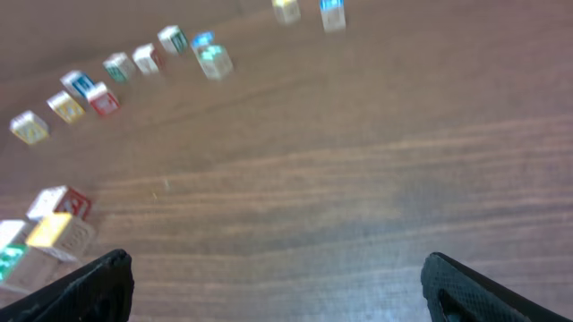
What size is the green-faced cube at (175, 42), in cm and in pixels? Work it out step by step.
True size: about 4.8 cm
Endpoints: (165, 27), (181, 52)
Size in the image = sqrt((181 - 165)^2 + (52 - 27)^2) = 30 px
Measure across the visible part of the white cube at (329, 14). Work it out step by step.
True size: about 2.9 cm
Endpoints: (321, 16), (343, 13)
Size in the image = sqrt((343 - 321)^2 + (16 - 13)^2) = 22 px
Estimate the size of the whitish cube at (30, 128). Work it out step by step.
True size: about 4.5 cm
Endpoints: (17, 117), (42, 138)
Size in the image = sqrt((42 - 17)^2 + (138 - 117)^2) = 33 px
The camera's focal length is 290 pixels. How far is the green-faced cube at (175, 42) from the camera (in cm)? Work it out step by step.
Distance = focal length * true size / size in the image = 290 * 4.8 / 30 = 46.4 cm
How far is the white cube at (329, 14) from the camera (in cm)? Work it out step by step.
Distance = focal length * true size / size in the image = 290 * 2.9 / 22 = 38.2 cm
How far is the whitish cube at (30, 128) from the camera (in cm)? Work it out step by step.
Distance = focal length * true size / size in the image = 290 * 4.5 / 33 = 39.5 cm
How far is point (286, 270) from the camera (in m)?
0.19
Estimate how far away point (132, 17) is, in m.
0.56
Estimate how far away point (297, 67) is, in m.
0.35
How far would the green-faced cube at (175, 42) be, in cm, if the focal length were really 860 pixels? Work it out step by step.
Distance = focal length * true size / size in the image = 860 * 4.8 / 30 = 137.6 cm
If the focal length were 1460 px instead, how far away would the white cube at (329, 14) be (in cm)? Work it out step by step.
Distance = focal length * true size / size in the image = 1460 * 2.9 / 22 = 192.5 cm
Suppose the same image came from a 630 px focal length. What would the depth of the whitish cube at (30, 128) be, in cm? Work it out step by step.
Distance = focal length * true size / size in the image = 630 * 4.5 / 33 = 85.9 cm
